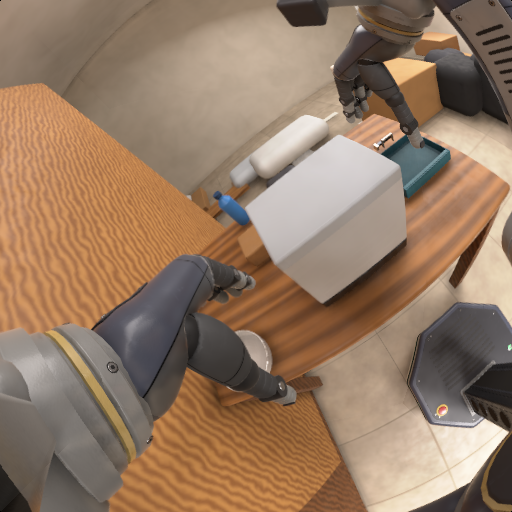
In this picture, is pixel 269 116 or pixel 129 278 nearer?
pixel 129 278

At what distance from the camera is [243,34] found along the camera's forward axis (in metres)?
1.754

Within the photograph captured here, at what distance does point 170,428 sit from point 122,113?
3185 millimetres

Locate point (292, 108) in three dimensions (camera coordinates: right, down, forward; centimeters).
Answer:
(53.9, -217.7, 267.1)

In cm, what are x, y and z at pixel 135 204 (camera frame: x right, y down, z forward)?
(-49.8, -21.3, 78.8)

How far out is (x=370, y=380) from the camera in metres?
0.853

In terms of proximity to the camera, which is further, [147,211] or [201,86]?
[201,86]

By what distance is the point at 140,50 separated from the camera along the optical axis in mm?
1523

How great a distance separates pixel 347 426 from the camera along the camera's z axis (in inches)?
31.03

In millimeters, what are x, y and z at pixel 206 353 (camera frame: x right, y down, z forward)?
(-22, 44, 89)

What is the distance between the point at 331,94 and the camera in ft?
7.517

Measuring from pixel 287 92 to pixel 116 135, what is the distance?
246.6 centimetres

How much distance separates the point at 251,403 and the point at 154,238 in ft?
2.248

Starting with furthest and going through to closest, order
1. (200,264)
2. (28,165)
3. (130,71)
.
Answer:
1. (130,71)
2. (28,165)
3. (200,264)

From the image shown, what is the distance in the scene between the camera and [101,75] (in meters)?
1.537

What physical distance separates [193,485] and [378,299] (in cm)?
56.3

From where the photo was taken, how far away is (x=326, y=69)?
2.328 m

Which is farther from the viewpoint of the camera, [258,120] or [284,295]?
[258,120]

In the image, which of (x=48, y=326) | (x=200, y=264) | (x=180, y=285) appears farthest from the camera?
(x=48, y=326)

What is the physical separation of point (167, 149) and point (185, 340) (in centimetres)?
318.0

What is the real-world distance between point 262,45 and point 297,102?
3.387ft

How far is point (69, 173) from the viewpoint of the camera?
1.683 ft

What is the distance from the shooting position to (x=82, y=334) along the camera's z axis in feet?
0.172
